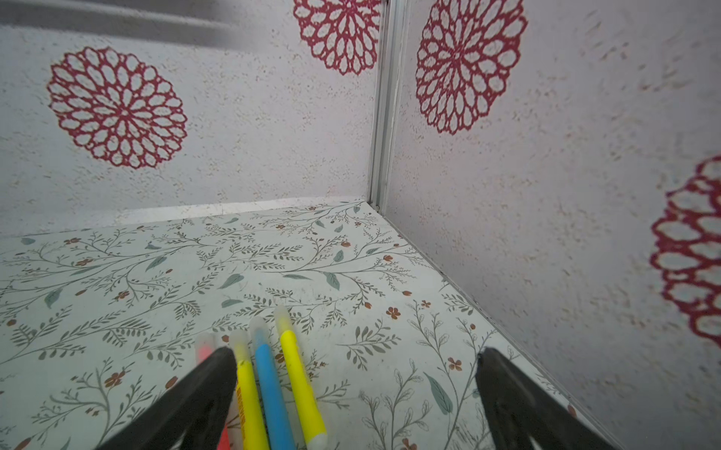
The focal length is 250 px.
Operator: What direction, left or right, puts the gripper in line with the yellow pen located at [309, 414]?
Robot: left
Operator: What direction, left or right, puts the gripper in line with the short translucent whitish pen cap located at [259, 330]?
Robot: left
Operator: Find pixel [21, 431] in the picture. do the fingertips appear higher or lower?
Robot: higher
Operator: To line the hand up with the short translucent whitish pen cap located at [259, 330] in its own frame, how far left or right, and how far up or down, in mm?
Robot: left by 96 mm, down by 119 mm
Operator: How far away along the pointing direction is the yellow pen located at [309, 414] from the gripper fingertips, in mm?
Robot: approx. 45 mm
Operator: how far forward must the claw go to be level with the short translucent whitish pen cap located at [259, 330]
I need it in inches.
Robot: approx. 4.6 in
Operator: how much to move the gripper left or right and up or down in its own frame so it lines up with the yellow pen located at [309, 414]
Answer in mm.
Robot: left by 35 mm, down by 121 mm
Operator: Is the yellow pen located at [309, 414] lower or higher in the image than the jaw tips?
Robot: lower
